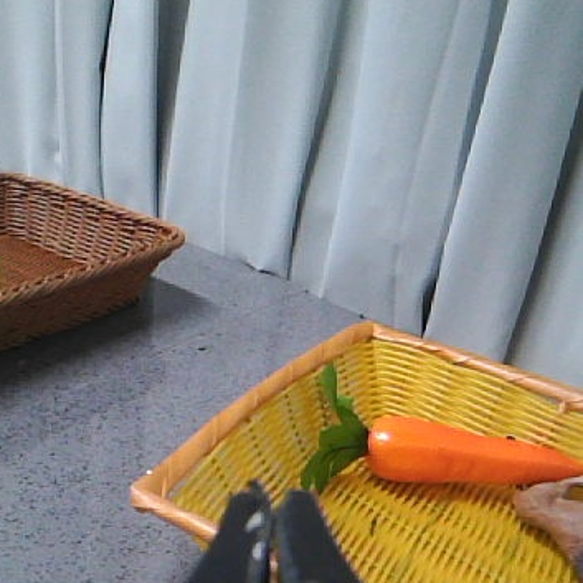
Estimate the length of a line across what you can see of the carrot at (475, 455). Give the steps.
Actual span ~ 16.2 cm
Edges: (326, 428), (581, 475)
Span in pixels = sqrt((581 - 326)**2 + (475 - 428)**2) = 259 px
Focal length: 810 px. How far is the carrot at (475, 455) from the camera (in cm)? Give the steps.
Distance from the camera = focal length * actual span / span in pixels = 810 * 16.2 / 259 = 50.7 cm
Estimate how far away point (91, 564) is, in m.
0.42
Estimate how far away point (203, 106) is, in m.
0.83
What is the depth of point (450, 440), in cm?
50.2
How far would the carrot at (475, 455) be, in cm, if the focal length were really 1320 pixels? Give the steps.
Distance from the camera = focal length * actual span / span in pixels = 1320 * 16.2 / 259 = 82.6 cm
